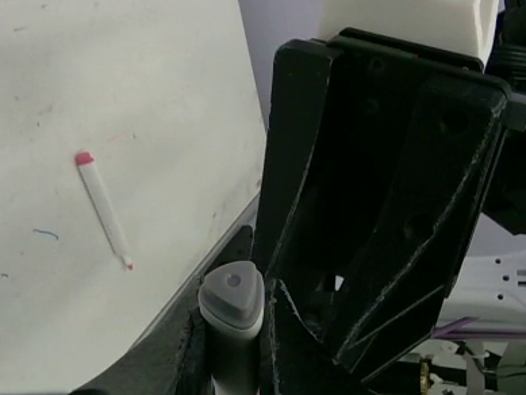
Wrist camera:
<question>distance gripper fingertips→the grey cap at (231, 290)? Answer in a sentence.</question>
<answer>I estimate 3.9 centimeters.</answer>
